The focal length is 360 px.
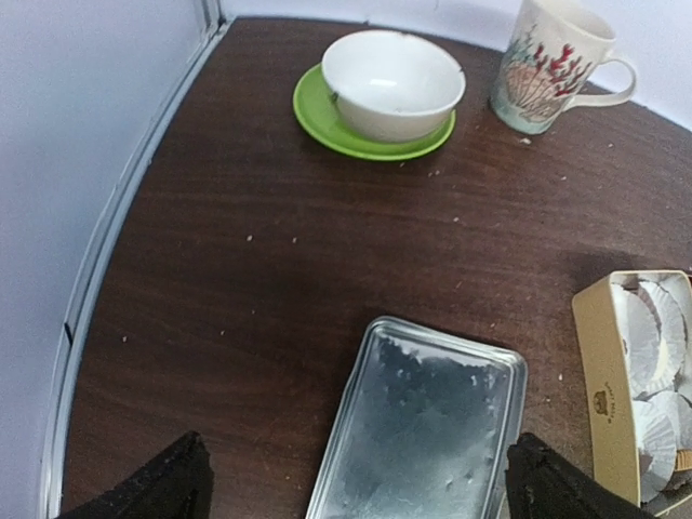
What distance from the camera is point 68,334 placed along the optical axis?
219mm

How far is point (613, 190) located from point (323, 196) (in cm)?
31.3

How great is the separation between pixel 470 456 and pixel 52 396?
1.002 feet

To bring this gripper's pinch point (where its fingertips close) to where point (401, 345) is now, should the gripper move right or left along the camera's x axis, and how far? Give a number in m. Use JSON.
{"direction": "right", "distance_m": 0.030}

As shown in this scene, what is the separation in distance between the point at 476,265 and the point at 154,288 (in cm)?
24.7

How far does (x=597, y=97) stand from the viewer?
0.290 m

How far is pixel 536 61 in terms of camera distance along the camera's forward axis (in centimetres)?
25.9

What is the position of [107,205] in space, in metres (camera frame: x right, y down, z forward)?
(-0.221, -0.058, 0.269)

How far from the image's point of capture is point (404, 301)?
0.258m

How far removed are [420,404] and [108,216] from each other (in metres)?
0.294

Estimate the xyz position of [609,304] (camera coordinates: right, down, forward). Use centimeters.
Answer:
(18.5, 2.4, 22.1)

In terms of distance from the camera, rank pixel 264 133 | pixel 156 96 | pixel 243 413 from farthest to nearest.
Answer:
pixel 156 96, pixel 264 133, pixel 243 413

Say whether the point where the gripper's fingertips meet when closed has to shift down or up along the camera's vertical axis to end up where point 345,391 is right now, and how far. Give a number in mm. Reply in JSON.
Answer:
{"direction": "down", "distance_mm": 24}

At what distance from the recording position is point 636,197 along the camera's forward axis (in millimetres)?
327

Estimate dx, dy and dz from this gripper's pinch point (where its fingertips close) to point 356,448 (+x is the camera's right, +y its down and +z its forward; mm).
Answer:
(-1, 60, 122)

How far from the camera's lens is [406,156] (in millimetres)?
287

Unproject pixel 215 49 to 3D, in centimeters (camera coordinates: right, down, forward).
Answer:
(-17.1, -27.1, 36.6)

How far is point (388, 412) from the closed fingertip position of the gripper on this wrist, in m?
0.139

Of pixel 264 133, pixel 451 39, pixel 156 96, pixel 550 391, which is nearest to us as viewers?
pixel 550 391

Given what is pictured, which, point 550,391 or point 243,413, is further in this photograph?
point 550,391

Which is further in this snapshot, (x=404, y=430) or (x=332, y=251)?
(x=332, y=251)

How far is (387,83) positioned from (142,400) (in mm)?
335

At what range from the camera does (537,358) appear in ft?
0.814

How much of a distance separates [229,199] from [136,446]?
7.91 inches

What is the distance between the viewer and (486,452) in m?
0.218

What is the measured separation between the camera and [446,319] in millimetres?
255

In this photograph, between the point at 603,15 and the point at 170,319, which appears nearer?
the point at 170,319
